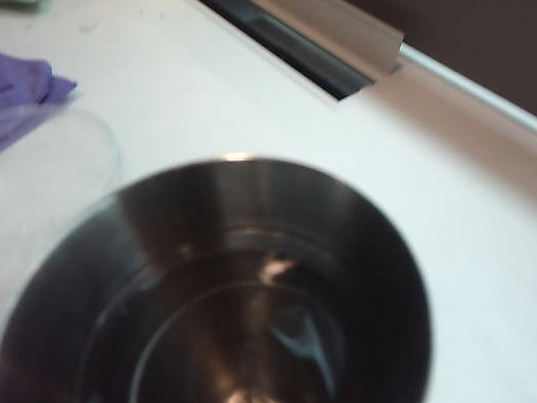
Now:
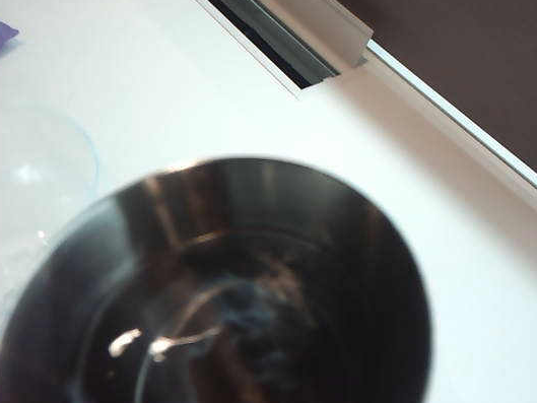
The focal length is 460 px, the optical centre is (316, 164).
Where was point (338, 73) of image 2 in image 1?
[374, 81]
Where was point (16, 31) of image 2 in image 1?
[75, 84]
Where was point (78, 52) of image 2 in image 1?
[130, 94]
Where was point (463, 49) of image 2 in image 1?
[497, 35]
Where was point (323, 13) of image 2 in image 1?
[353, 27]
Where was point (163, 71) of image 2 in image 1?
[207, 101]
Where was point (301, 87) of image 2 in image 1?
[339, 98]
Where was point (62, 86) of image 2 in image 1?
[118, 126]
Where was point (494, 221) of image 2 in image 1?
out of view
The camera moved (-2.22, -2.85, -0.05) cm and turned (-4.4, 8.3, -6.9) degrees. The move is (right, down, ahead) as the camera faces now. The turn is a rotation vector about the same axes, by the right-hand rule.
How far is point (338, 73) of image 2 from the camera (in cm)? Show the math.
Match in image 1: (374, 81)
Lens distortion: small
Without the rotation = (374, 81) rotated by (4.4, -8.3, 6.9) degrees = (319, 49)
Shift in y = 49 - 73 = -24 px
Pixels from centre = 49 - 164 = -115 px
Depth = (focal length * move down - pixels from centre * move ahead) / shift = (460 * (-2.85) - (-115) * (-0.05)) / (-24) = (-1311 - 5.75) / (-24) = -1316.75 / (-24) = 54.9 cm
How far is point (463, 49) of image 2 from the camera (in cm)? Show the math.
Match in image 1: (497, 35)
Lens distortion: small
Without the rotation = (497, 35) rotated by (4.4, -8.3, 6.9) degrees = (443, 22)
Shift in y = 22 - 49 = -27 px
Pixels from centre = 22 - 164 = -142 px
Depth = (focal length * move down - pixels from centre * move ahead) / shift = (460 * (-2.85) - (-142) * (-0.05)) / (-27) = (-1311 - 7.1) / (-27) = -1318.1 / (-27) = 48.8 cm
